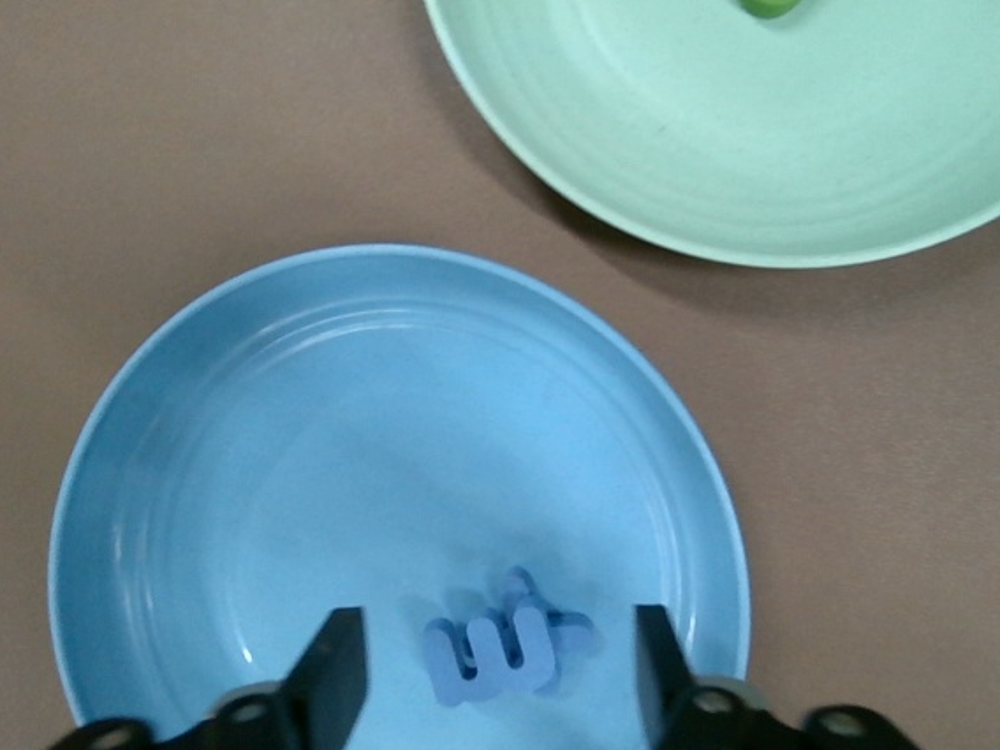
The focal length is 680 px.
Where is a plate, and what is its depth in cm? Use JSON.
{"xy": [243, 437], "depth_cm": 21.3}
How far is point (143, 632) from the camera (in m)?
0.21
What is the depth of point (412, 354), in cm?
20.8
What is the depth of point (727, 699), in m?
0.11
